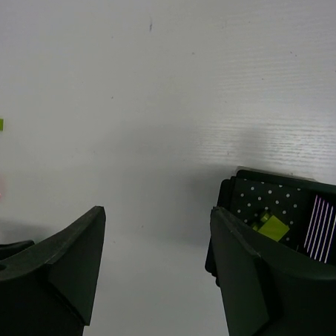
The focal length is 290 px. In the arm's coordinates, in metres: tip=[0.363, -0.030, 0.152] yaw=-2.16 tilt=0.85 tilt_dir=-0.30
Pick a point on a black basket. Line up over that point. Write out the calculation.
Black basket: pixel (324, 211)
Spot straight below the gripper: (206, 182)
Offset right in the picture: about 0.102 m
Offset up in the picture: about -0.015 m
Picture right, in the arm's axes = (cos(yaw), sin(yaw)) = (cos(-2.16), sin(-2.16)) = (-0.556, -0.831)
Picture up, in the arm's axes = (-sin(yaw), cos(yaw)) = (0.831, -0.556)
Move = offset right * picture right + offset up * picture up = 0.102 * (-0.556, -0.831) + (-0.015) * (0.831, -0.556) = (-0.069, -0.076) m
Target = tip + move = (0.363, -0.030) + (-0.069, -0.076) = (0.294, -0.106) m
Distance to move = sqrt((-0.069)^2 + (-0.076)^2) = 0.103 m
Lined up before moving (within 0.02 m)? 0.103 >= 0.02, so no
